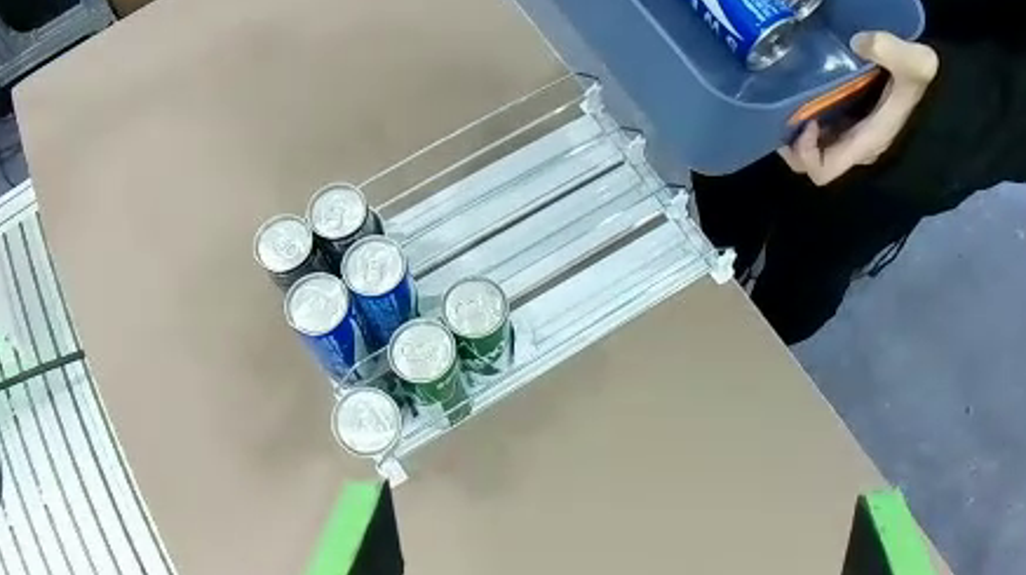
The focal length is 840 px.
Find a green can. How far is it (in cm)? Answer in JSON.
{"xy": [477, 310], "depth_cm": 63.8}
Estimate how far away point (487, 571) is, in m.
0.69
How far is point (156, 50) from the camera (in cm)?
88.7
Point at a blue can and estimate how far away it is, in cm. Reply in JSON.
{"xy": [738, 5], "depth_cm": 57.5}
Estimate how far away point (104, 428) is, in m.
0.83
